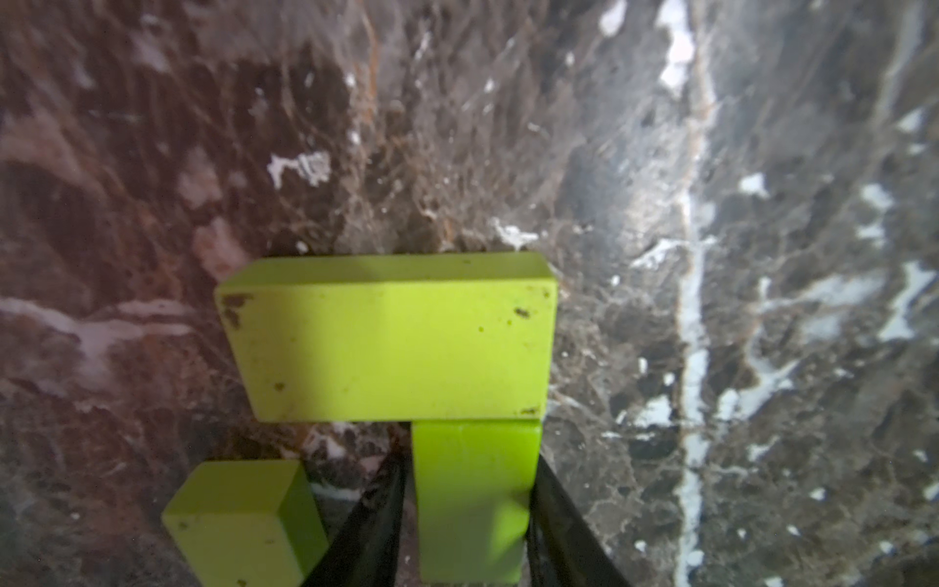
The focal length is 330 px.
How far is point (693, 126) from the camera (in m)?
0.060
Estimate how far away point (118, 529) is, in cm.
10.8
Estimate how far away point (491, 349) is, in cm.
6.1
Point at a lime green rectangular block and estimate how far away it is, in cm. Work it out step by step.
Location: (474, 459)
Opposite edges: (417, 501), (528, 501)
Size in pixels = 528 - 417 = 111 px
Physical size ≈ 2.7 cm
Depth = focal length × physical size / size in pixels = 330 × 2.7 / 111 = 8.0 cm
